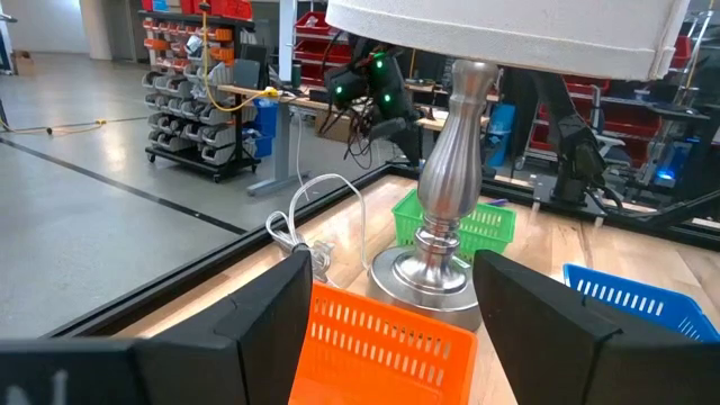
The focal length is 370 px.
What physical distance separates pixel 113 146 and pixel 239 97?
144.1cm

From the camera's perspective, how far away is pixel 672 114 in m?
3.244

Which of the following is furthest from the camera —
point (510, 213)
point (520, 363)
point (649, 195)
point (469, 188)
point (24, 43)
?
point (24, 43)

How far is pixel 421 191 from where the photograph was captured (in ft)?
1.153

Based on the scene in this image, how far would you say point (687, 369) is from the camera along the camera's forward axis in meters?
0.044

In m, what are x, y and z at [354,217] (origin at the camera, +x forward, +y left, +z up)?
(0.569, 0.012, -0.018)

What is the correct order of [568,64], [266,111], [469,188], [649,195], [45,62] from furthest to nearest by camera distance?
[45,62]
[649,195]
[266,111]
[469,188]
[568,64]

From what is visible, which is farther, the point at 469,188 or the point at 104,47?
the point at 104,47

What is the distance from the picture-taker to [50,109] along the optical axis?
3.523 meters

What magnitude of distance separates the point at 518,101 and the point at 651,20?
143.23 inches

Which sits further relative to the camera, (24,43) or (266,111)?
(24,43)

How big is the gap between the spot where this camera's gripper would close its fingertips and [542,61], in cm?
15.4

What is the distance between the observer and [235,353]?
5.6 cm

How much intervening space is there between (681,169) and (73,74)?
713.9 cm

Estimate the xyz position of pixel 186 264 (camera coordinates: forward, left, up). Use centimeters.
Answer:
(38.3, 18.6, -6.2)

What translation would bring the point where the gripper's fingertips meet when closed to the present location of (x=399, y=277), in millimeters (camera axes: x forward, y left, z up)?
(260, -27, -53)

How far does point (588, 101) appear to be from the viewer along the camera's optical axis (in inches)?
139.91

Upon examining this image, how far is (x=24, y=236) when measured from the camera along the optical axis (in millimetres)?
1745

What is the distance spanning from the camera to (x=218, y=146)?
8.654 ft

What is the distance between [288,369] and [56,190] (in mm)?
2867

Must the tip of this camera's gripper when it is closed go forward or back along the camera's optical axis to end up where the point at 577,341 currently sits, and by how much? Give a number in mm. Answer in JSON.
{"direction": "back", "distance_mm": 46}

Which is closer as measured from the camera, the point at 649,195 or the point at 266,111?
the point at 266,111

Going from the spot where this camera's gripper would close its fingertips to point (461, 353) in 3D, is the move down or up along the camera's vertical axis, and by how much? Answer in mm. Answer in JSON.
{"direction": "down", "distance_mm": 89}

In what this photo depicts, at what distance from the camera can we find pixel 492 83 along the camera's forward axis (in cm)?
30.5

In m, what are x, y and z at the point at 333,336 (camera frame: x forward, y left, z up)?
(0.310, 0.025, -0.112)

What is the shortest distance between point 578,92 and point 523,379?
13.741ft

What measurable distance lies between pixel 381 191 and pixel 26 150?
11.151 ft
